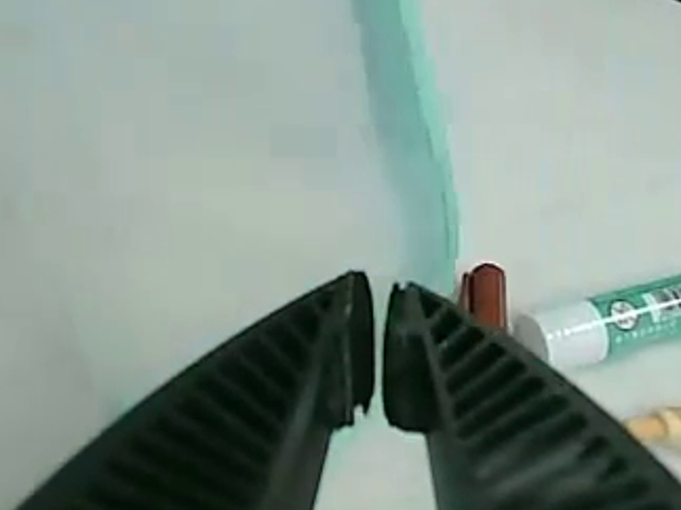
The point at (614, 361) closer than 13 cm to the lens? Return JSON.
=> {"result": false}
What's the camera's distance to the point at (85, 494), in centimetres? Roughly is fine. Return JSON.
=> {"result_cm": 10}
depth of the point at (308, 68)
Answer in centimetres. Roughly is fine. Return JSON.
=> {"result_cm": 36}
Depth check: which is nearer the camera, the point at (182, 72) or the point at (601, 304)? Return JSON.
=> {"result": "point at (601, 304)"}
How far away does the point at (625, 395) sit from the point where this was shot, in centimetres? Roughly is fine. Return JSON.
=> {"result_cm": 29}
